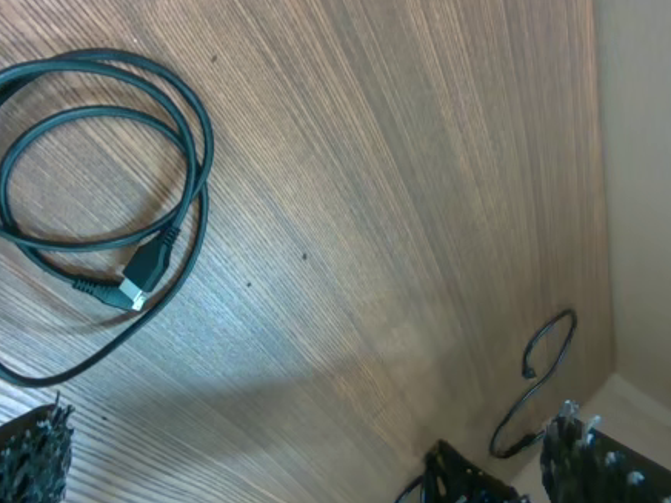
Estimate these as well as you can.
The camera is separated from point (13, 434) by 0.08m.
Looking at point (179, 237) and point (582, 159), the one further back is point (582, 159).
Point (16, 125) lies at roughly 0.24m from the camera.
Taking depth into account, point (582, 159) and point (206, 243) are 0.42m apart.
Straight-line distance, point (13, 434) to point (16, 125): 0.22m.
